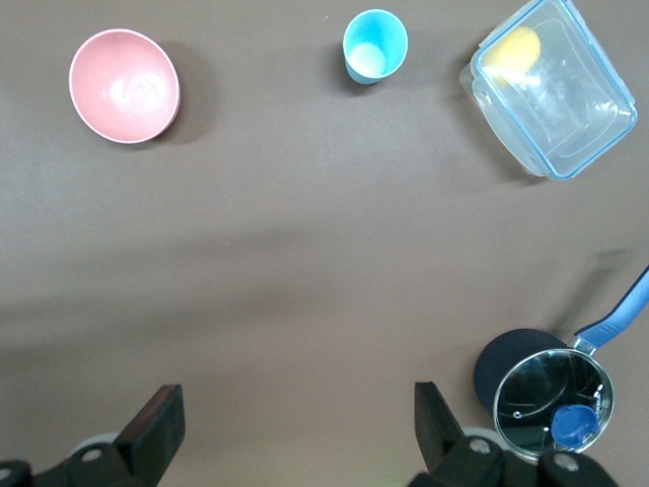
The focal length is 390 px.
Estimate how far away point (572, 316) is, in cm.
61.1
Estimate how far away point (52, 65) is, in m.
0.530
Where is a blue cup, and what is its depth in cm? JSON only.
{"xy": [375, 41], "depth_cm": 52.5}
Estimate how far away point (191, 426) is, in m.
0.628
